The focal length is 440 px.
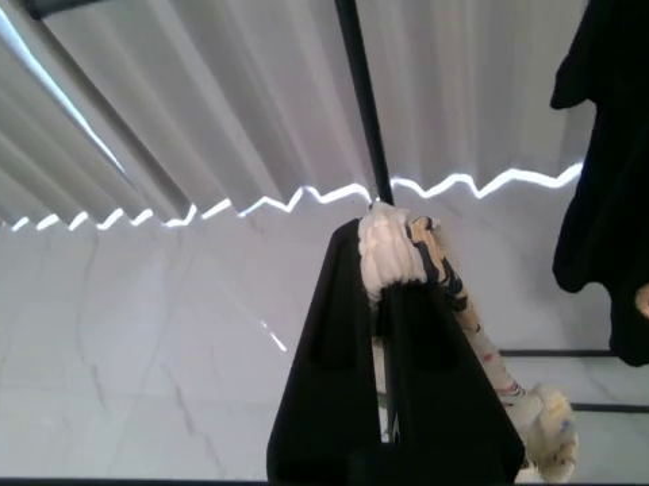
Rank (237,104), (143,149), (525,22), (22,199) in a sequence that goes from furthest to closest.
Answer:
(22,199), (143,149), (237,104), (525,22)

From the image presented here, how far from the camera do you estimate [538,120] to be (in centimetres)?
117.5

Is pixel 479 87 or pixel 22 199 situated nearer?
pixel 479 87

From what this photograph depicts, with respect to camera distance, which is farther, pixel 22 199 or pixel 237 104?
pixel 22 199

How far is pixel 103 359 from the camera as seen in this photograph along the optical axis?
60.50 inches

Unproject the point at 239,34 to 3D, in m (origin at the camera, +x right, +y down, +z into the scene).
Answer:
(-0.215, -0.534, 1.124)

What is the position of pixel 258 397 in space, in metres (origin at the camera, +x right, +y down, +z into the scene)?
(-0.195, 0.463, 1.312)

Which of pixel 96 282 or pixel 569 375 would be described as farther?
pixel 96 282

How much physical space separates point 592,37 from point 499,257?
2.721 feet

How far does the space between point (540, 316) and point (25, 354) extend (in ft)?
5.89

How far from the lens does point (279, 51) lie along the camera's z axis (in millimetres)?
1144

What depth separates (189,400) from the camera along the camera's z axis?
136.3cm

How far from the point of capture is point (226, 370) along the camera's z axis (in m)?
1.39

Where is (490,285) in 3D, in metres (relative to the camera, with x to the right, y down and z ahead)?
(0.496, 0.128, 1.309)

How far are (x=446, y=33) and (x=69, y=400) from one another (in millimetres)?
1610

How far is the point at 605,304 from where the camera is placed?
1.19 metres

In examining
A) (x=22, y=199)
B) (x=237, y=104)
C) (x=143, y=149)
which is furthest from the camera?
(x=22, y=199)

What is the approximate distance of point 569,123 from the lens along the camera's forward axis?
1176mm

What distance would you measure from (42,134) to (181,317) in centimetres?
82.7

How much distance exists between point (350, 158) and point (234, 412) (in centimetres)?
85.1

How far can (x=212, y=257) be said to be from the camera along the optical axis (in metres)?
1.64

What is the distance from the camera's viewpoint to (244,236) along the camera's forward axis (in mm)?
1645

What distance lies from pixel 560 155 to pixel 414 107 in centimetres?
46.7
